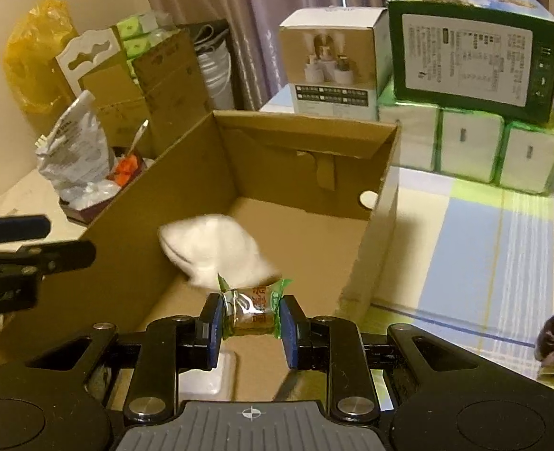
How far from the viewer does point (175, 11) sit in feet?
5.17

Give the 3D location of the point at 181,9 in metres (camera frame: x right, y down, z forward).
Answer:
(-0.478, -1.126, 1.561)

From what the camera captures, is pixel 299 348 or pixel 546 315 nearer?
pixel 299 348

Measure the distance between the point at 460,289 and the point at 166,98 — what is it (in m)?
1.11

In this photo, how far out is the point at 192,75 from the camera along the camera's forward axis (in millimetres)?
1274

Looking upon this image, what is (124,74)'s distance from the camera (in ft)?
3.21

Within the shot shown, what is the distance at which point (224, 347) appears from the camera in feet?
1.04

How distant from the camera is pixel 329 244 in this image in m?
0.39

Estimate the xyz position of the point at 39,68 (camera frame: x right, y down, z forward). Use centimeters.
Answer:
(-92.1, -61.9, 106.9)

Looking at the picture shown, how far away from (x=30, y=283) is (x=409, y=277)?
1.068 ft

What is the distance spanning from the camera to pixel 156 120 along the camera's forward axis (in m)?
1.10

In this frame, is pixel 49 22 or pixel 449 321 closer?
pixel 449 321

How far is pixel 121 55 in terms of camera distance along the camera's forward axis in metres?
1.21

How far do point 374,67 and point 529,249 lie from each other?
0.964ft

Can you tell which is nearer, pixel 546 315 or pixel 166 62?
pixel 546 315

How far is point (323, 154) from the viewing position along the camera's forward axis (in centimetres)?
36.1

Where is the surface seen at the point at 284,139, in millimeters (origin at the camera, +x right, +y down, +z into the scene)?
(8, -91, 371)

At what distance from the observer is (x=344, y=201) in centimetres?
39.5

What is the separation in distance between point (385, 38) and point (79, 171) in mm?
968

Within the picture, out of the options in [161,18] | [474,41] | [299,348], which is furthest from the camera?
[161,18]

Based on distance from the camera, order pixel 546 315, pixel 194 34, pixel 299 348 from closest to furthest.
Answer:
pixel 299 348, pixel 546 315, pixel 194 34

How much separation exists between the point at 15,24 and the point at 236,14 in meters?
1.00

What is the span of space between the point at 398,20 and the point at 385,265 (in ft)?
0.89
